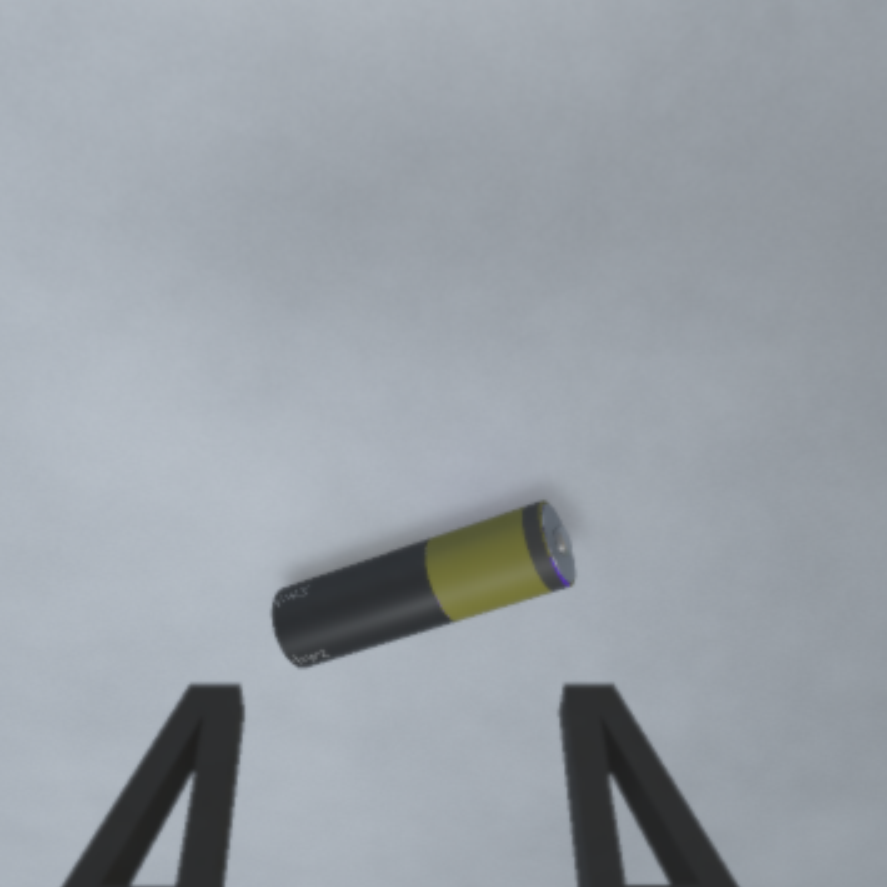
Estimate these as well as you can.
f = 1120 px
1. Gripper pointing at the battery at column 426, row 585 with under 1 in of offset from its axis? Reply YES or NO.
NO
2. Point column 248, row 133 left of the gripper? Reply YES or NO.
YES
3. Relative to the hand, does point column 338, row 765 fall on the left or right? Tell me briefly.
Easy: left.
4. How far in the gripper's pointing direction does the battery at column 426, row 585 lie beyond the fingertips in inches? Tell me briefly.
About 2.1 in.
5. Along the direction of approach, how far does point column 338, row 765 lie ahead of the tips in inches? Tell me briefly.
Point column 338, row 765 is 2.6 in ahead.
